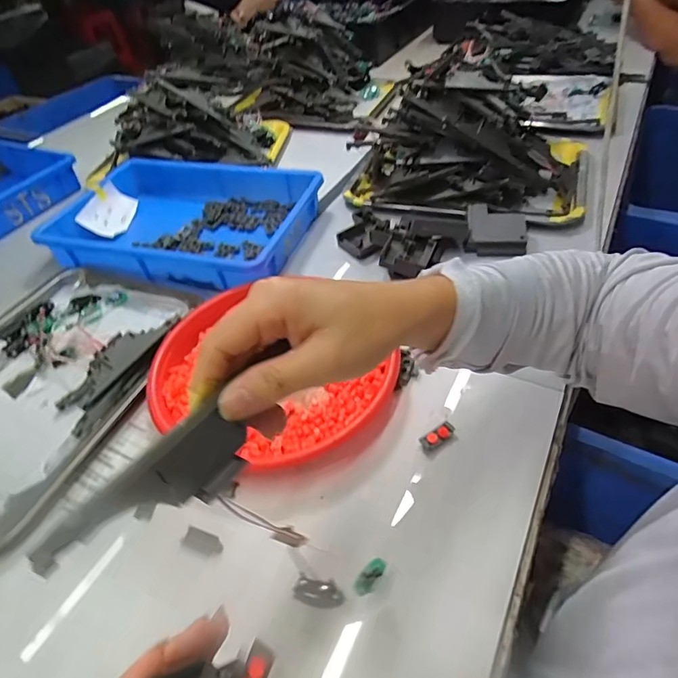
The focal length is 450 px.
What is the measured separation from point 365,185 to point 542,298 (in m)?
0.534

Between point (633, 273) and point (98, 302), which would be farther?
point (98, 302)

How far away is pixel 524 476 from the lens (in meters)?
0.395

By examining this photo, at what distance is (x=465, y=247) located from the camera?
0.611 meters

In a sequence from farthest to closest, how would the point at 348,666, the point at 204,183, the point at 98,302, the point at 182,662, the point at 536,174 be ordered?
the point at 204,183 > the point at 536,174 > the point at 98,302 > the point at 348,666 > the point at 182,662

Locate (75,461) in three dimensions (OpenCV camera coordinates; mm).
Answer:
(-258, 119, 443)

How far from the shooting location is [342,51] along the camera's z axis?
0.969 m

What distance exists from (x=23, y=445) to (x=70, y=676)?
23.1 cm

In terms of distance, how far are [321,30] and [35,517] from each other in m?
0.915

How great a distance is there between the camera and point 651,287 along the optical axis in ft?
0.946

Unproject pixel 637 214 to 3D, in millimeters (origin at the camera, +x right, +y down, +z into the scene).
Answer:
(516, -214, 783)

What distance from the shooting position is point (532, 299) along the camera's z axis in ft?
0.996

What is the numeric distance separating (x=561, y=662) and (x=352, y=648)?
0.132m

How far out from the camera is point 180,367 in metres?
0.501

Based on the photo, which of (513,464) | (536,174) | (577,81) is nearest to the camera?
(513,464)

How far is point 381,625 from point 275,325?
0.244 meters

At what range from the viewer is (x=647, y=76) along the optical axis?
1.023 m

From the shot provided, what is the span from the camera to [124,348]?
49.3 centimetres

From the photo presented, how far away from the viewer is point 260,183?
2.452 ft

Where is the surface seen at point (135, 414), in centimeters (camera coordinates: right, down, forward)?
(-21.3, 7.9, 47.6)

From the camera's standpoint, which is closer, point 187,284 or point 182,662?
point 182,662

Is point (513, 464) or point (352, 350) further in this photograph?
point (513, 464)
